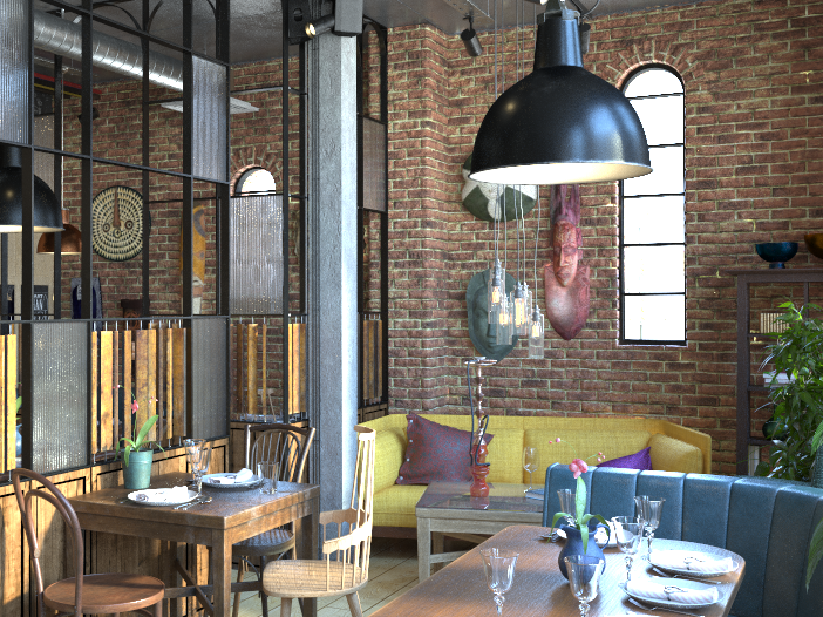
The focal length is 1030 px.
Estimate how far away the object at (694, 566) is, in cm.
321.4
